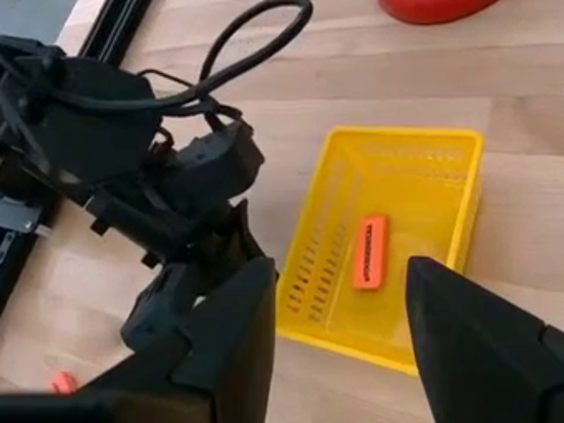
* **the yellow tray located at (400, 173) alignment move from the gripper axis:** 67 mm to the right, then 75 mm down
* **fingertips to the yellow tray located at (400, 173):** 305 mm
